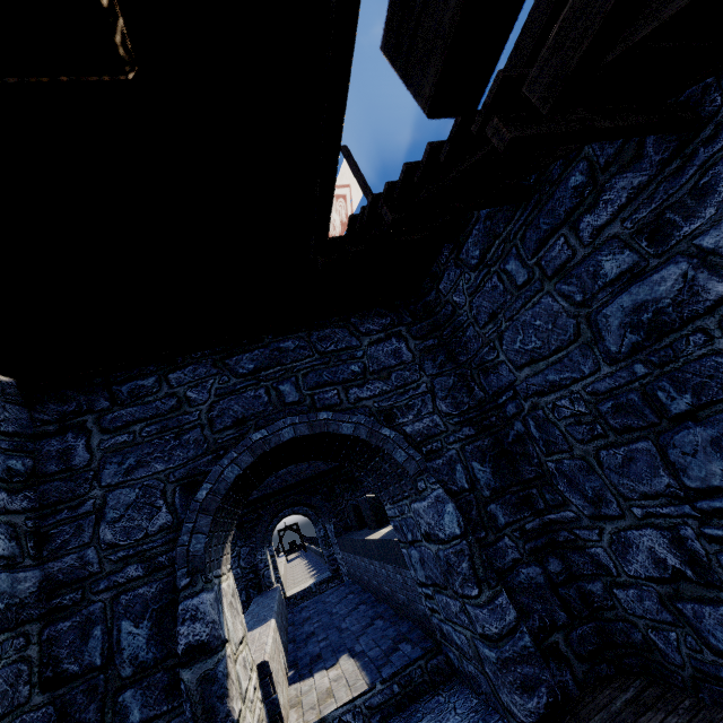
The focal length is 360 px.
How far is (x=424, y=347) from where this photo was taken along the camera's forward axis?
612 cm

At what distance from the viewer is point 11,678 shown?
127 inches

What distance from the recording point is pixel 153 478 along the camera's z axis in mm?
4539

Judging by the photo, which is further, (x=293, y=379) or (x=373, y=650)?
(x=373, y=650)

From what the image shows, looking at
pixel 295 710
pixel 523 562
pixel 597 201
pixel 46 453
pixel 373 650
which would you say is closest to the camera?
pixel 597 201

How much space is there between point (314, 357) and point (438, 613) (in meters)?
4.45

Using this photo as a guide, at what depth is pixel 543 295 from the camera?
13.6 feet

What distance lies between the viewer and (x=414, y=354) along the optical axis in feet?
19.8

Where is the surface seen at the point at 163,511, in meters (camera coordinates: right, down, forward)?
(-2.42, 1.82, 4.41)

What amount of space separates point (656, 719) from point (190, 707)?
460cm

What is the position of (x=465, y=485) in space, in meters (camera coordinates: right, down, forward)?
(1.51, 1.79, 5.23)

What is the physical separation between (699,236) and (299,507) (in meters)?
23.6

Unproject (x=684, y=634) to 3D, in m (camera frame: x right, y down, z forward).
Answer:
(3.33, 2.82, 3.73)

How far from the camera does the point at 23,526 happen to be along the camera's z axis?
3867mm

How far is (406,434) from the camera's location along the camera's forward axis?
539cm

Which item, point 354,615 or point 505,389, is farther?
point 354,615

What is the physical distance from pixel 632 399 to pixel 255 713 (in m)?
5.75

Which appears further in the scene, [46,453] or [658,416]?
[46,453]

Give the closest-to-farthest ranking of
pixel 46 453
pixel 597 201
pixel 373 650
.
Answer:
pixel 597 201, pixel 46 453, pixel 373 650

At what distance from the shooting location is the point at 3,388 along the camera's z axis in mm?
4316

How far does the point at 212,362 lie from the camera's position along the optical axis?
17.5 feet

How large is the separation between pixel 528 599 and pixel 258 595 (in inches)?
472

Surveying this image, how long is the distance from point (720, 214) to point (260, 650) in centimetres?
817
